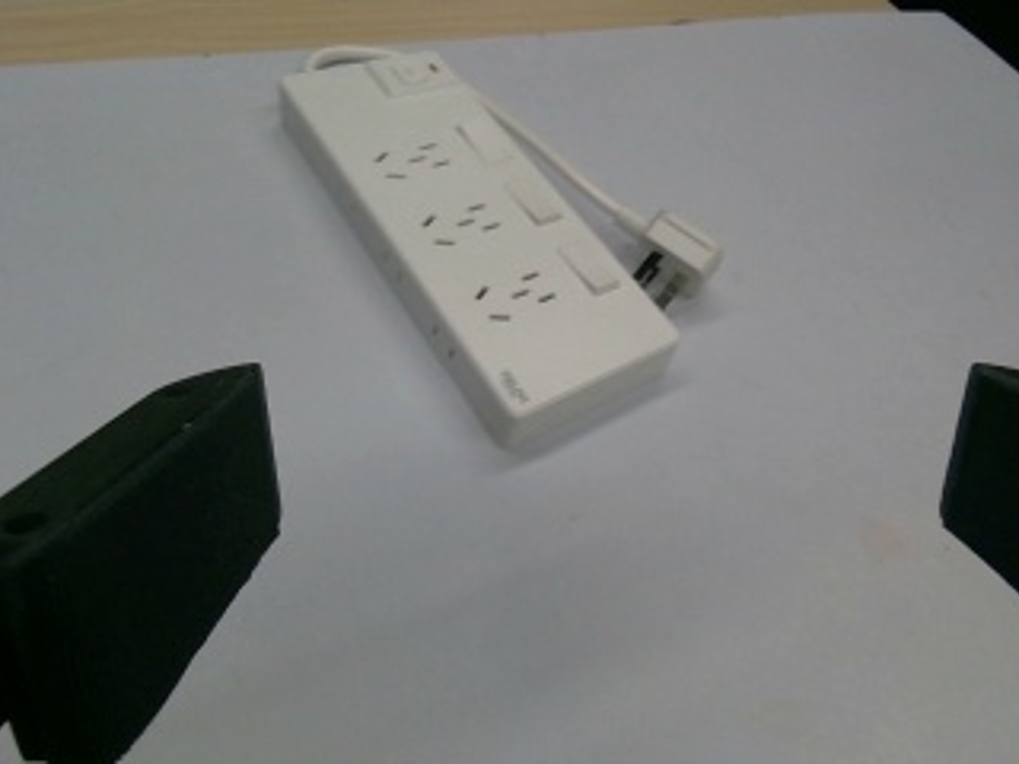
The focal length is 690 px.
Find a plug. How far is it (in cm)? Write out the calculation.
Location: (683, 262)
Edge pixels: (643, 229), (699, 285)
Apparent span = sqrt((699 - 643)^2 + (285 - 229)^2) = 79 px
Actual span: about 3.6 cm
Distance = focal length * actual span / apparent span = 690 * 3.6 / 79 = 31.4 cm
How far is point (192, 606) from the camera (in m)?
0.074
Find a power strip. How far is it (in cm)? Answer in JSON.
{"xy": [552, 335], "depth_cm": 27.3}
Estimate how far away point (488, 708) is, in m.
0.215
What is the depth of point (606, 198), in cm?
33.0
